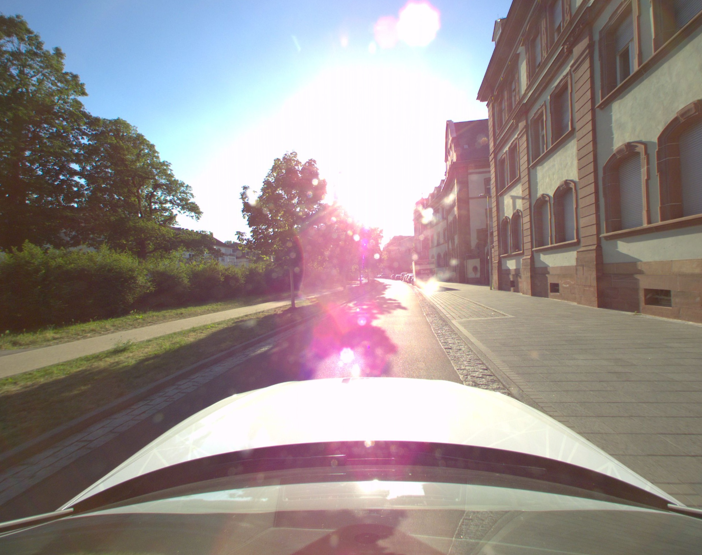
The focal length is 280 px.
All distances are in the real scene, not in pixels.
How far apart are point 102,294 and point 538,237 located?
19.1 metres

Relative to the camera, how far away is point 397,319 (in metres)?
9.27

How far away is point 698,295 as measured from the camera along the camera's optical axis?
20.0 ft

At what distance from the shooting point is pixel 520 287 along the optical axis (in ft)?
53.9

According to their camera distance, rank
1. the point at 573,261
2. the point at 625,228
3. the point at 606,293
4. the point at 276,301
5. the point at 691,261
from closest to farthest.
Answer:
the point at 691,261, the point at 625,228, the point at 606,293, the point at 573,261, the point at 276,301

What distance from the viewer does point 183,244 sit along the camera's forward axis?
4220cm

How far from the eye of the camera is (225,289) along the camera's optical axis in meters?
17.3

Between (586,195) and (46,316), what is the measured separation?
1849cm

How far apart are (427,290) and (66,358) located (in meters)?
22.6

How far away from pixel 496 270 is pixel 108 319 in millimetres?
21729

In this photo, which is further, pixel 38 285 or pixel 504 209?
pixel 504 209

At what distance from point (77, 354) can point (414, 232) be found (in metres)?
69.1

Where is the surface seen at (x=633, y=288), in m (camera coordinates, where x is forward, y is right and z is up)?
(7.92, 8.32, -0.32)

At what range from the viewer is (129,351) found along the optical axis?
19.9 ft

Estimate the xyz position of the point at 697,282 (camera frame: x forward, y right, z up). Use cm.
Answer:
(610, 794, -12)

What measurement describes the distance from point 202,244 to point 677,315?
5012cm

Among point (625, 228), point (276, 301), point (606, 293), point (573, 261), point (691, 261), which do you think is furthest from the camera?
point (276, 301)

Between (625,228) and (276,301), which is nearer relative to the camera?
(625,228)

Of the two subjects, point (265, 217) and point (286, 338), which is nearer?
point (286, 338)

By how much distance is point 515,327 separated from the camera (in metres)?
6.98

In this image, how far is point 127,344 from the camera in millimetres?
6162

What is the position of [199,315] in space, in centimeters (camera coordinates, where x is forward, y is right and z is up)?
(1178, -622, -155)

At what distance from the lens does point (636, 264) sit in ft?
25.5
